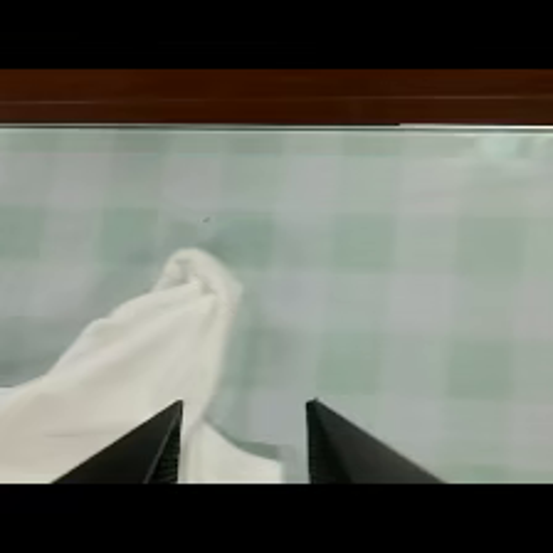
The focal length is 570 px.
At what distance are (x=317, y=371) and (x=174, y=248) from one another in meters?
0.128

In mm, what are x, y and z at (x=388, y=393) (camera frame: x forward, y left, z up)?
(354, -93, -54)

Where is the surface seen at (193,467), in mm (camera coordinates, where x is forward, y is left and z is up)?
(354, 29, -100)

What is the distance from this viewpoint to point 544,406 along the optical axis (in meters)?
0.344

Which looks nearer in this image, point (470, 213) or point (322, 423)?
point (322, 423)

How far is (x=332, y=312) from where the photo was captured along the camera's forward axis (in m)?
0.369

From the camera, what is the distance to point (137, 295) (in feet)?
1.250

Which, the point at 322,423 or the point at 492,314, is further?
the point at 492,314

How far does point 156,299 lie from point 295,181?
12.7 centimetres

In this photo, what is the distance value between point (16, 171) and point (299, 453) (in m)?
0.282

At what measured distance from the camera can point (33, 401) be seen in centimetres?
36.8

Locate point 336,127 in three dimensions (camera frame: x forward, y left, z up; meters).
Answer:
(0.402, -0.069, 0.128)

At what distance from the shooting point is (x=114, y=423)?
36.3cm

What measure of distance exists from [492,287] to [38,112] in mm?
346

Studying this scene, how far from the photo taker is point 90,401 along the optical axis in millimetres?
366

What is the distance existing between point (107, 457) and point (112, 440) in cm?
22.6

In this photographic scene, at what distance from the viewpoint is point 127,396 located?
0.366m

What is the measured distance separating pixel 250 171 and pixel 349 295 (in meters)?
0.113

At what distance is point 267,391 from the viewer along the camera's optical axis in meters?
0.361

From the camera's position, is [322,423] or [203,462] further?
[203,462]

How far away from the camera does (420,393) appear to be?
0.353 meters
